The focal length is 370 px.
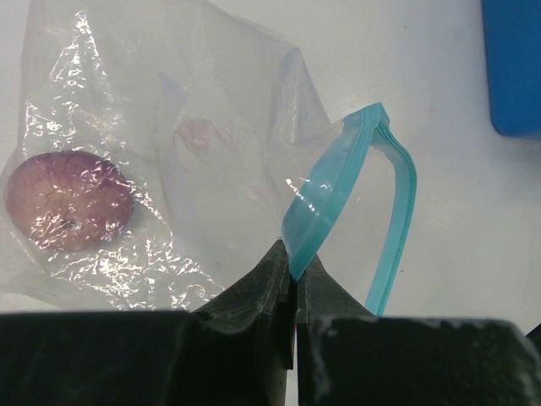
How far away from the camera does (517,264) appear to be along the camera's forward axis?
0.40m

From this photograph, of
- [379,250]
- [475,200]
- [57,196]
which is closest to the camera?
[57,196]

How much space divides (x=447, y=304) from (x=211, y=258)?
0.25 metres

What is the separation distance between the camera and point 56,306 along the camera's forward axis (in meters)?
0.29

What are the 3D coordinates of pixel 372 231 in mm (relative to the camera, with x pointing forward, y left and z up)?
(359, -102, -28)

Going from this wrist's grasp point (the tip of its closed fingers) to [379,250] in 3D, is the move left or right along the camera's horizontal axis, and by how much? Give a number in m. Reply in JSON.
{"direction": "right", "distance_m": 0.099}

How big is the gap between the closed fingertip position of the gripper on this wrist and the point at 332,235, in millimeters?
206

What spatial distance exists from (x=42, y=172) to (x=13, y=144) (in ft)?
0.12

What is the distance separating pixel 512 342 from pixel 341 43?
1.273 ft

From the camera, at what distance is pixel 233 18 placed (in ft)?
1.14

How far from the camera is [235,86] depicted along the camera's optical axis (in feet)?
1.11

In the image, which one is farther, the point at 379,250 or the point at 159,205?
the point at 379,250

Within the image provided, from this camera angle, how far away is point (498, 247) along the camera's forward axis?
39.2 cm

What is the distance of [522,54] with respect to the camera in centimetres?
34.9

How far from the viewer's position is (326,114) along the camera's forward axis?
1.179ft

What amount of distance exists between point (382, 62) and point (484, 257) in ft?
0.80

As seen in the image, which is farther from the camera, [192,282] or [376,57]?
[376,57]

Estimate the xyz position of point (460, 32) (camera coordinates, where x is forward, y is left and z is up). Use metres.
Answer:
(0.410, -0.223, 0.201)

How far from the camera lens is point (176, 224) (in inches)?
12.45

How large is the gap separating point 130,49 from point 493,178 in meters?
0.40

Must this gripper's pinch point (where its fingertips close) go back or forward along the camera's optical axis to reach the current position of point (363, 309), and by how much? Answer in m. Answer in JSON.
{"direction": "back", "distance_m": 0.068}

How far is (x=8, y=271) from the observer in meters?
0.29

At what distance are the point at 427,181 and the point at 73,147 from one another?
0.33 metres

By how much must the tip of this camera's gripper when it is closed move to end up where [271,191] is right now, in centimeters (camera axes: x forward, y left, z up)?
(18.7, 0.9, 2.9)

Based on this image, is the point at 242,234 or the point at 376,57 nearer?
the point at 242,234

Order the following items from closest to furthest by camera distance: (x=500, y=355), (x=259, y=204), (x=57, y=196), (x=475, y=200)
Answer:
(x=500, y=355) < (x=57, y=196) < (x=259, y=204) < (x=475, y=200)

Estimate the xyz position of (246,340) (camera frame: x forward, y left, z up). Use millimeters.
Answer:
(52, 3, -19)
